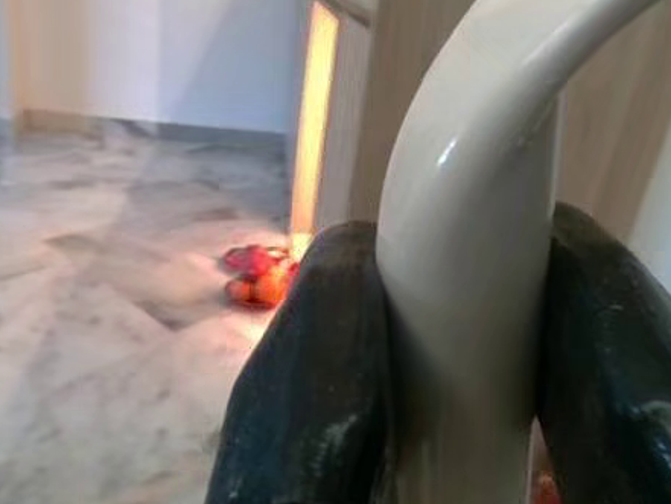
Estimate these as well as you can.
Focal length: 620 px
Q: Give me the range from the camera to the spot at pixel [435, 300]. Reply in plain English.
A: The spot at pixel [435, 300] has a depth from the camera of 6.9 centimetres.
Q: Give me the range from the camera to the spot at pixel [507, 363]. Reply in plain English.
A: The spot at pixel [507, 363] has a depth from the camera of 7.3 centimetres.
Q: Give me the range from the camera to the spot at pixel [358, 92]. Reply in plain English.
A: The spot at pixel [358, 92] has a depth from the camera of 91.4 centimetres.
